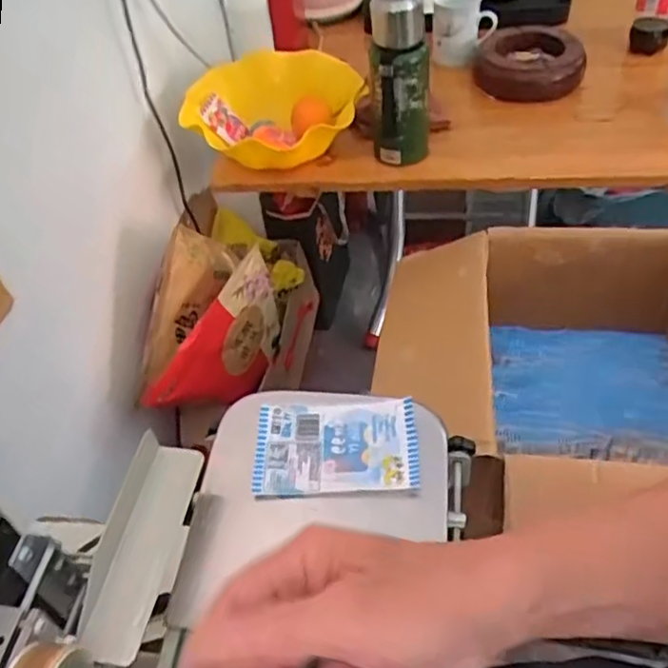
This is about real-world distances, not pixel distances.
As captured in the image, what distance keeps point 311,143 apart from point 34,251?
1.223ft

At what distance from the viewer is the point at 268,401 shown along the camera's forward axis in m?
0.46

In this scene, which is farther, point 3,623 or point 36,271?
point 36,271

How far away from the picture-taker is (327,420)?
44.5 centimetres

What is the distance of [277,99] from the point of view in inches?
40.85

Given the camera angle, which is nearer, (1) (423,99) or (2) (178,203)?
(1) (423,99)

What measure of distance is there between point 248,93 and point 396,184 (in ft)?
0.93

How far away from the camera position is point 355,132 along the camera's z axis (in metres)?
0.95

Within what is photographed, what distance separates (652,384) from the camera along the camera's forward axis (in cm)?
86.8

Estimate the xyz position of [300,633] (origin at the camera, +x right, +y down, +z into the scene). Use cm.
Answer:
(-1.3, 12.0, 26.5)

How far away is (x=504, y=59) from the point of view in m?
1.05

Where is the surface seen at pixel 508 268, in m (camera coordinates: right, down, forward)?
(0.234, -0.087, 0.888)

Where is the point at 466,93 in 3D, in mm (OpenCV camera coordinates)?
(219, -397, 1095)

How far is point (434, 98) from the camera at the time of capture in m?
1.00

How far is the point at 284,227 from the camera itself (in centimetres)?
130.6

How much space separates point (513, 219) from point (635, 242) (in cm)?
87.5

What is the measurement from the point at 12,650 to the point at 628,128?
3.012 ft

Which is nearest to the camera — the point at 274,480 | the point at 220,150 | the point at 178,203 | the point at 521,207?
the point at 274,480

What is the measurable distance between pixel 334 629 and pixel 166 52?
0.89 meters

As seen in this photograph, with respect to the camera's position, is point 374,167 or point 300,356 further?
point 300,356

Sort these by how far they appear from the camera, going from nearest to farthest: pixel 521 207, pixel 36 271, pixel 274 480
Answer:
pixel 274 480
pixel 36 271
pixel 521 207

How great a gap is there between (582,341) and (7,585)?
0.80 m

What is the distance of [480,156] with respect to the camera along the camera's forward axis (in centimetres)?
92.8
